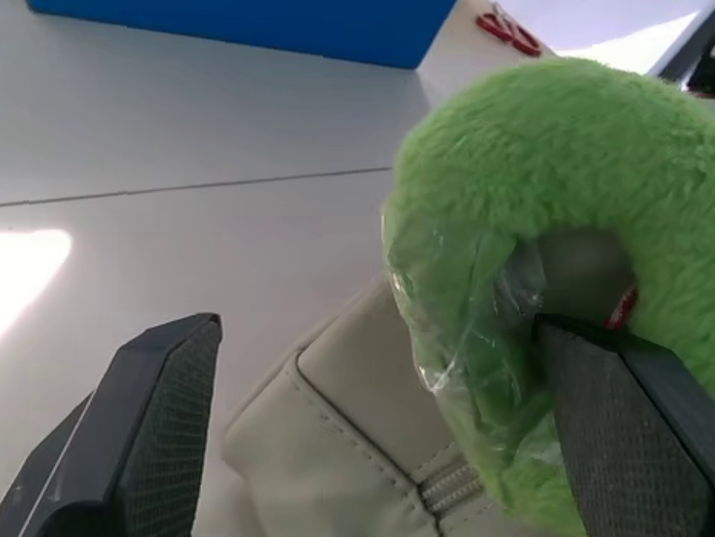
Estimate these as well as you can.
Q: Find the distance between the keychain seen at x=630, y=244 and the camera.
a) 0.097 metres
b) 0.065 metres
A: a
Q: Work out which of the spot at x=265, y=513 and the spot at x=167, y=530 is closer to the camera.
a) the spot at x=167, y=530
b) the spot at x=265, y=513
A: a
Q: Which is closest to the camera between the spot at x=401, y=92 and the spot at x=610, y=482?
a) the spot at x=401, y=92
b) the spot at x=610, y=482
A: b
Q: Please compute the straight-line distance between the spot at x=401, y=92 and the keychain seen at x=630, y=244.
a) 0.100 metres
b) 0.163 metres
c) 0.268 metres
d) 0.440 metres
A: d
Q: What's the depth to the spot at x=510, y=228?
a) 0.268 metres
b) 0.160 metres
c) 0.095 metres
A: c
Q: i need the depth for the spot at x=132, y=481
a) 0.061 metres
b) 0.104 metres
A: a
